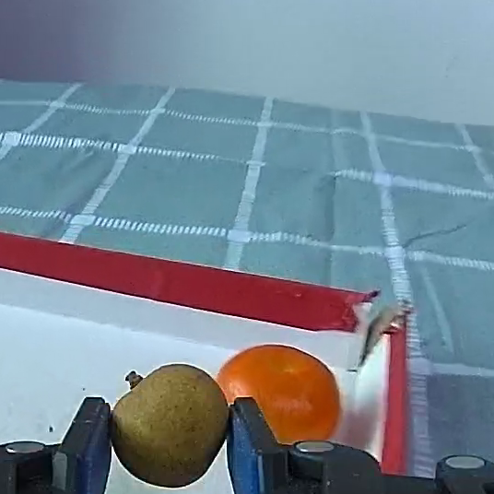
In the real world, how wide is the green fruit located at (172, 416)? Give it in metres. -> 0.021 metres
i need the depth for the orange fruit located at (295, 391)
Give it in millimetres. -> 222 millimetres
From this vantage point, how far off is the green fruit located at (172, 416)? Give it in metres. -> 0.127 metres
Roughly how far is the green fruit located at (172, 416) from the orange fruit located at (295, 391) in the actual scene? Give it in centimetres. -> 10.4 centimetres
